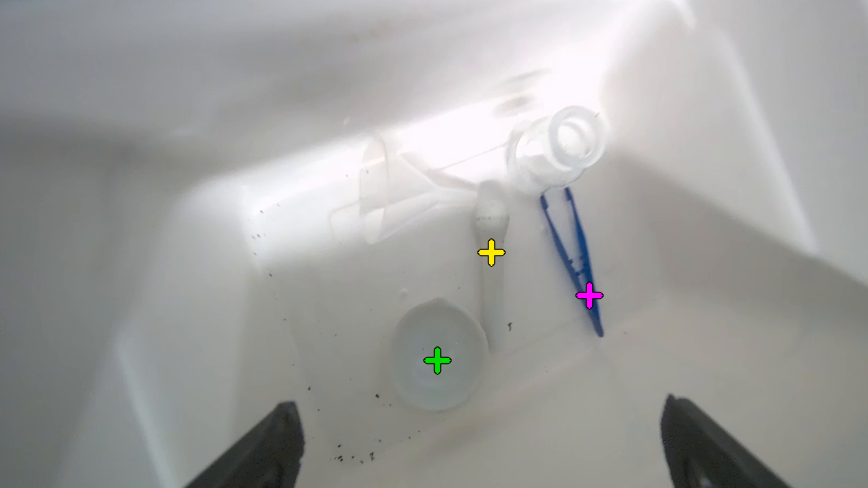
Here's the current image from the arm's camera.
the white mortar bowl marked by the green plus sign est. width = 7 centimetres
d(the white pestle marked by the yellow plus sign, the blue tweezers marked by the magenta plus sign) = 8 centimetres
